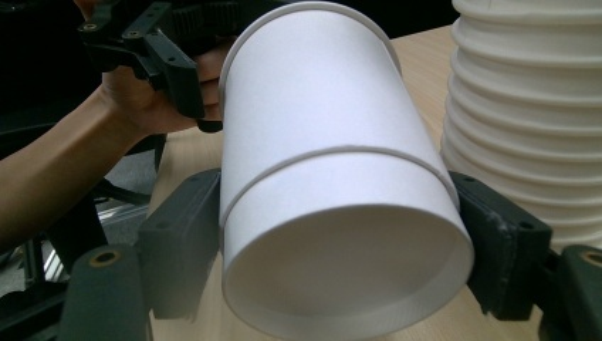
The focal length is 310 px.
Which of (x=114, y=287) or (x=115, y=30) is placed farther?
(x=115, y=30)

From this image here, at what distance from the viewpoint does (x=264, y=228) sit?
54 mm

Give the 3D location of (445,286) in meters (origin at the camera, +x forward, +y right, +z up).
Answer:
(0.073, 0.035, -0.027)

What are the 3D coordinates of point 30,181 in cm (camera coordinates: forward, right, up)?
(25.0, -22.0, -0.8)

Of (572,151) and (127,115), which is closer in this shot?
(572,151)

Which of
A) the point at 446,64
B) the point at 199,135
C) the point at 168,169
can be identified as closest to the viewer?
the point at 168,169

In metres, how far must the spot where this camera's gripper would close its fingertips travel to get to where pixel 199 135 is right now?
0.26

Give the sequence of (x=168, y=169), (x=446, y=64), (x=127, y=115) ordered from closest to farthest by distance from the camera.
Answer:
(x=127, y=115) < (x=168, y=169) < (x=446, y=64)

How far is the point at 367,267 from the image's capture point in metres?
0.07

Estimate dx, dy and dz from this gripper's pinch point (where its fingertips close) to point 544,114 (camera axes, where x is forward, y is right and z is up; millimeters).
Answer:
(1, 82, 29)

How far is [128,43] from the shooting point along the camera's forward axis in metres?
0.13

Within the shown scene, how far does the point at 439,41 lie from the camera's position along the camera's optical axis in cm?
45.7

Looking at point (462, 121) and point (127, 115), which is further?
point (127, 115)

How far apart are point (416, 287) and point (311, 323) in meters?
0.03

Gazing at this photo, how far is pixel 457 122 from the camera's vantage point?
0.489ft

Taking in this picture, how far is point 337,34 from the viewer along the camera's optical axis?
8.9 centimetres

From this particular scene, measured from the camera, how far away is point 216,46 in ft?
0.66

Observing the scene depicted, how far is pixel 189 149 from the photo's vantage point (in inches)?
12.53

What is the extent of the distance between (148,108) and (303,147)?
8.48 inches

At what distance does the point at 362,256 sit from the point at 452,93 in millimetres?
120

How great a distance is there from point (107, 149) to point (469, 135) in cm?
26.7

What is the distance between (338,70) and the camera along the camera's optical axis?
0.254 ft

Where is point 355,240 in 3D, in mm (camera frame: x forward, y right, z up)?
(61, 11, -14)

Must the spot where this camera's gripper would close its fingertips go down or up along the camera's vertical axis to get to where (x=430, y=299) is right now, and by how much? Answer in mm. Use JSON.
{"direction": "down", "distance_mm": 23}

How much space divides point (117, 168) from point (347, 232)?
6.247 ft

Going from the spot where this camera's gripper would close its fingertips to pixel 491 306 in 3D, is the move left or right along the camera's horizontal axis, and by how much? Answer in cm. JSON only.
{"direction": "right", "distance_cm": 3.5}

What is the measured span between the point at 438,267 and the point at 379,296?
16 millimetres
